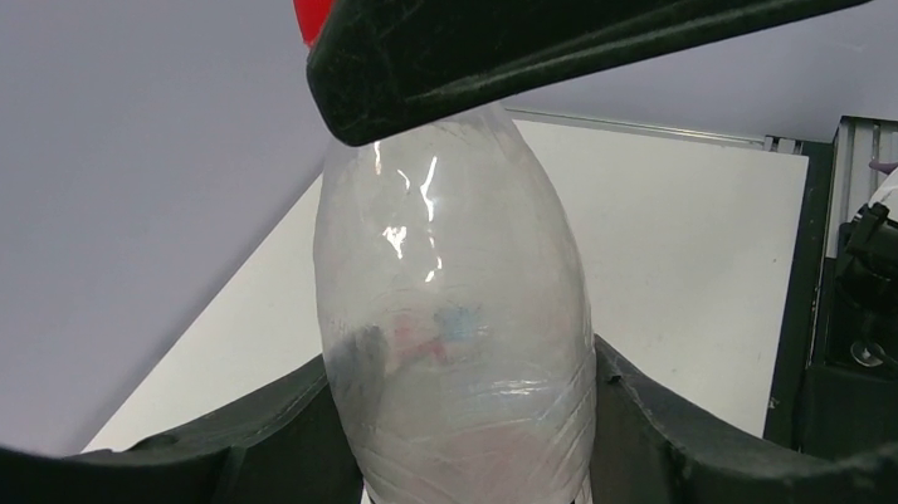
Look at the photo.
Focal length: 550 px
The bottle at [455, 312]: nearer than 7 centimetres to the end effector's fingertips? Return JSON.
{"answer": true}
